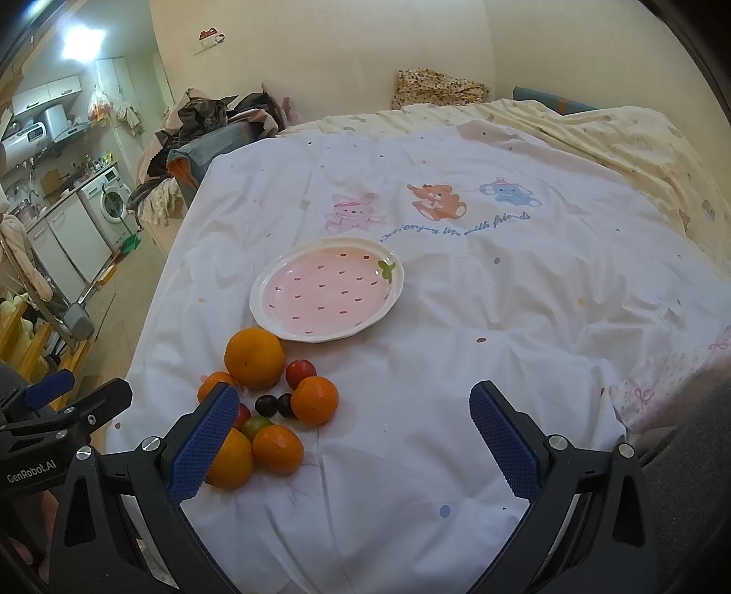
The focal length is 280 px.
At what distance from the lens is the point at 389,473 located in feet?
0.598

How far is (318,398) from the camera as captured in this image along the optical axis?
227 mm

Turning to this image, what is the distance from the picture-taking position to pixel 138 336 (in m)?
1.118

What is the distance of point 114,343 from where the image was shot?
1113 millimetres

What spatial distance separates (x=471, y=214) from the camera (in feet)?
1.436

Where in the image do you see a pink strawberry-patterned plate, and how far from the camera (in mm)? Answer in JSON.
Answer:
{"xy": [393, 293], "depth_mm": 327}

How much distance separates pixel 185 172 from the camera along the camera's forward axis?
0.518m

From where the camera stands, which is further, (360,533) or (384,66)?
(384,66)

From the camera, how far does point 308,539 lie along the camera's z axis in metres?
0.152

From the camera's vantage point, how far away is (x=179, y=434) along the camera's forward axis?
0.231 feet

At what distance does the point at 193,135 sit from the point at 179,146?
2.61 inches

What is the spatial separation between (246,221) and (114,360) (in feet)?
3.975

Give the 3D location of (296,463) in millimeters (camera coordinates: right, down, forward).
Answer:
(-45, 125, 193)

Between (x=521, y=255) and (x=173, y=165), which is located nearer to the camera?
(x=521, y=255)

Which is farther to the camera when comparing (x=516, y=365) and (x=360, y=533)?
(x=516, y=365)

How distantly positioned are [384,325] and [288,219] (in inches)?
12.30

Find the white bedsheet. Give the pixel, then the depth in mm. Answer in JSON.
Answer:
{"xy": [503, 293], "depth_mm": 309}

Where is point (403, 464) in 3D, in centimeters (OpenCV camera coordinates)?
(3.7, 12.0, 18.5)

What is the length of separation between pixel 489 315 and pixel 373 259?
17.6cm
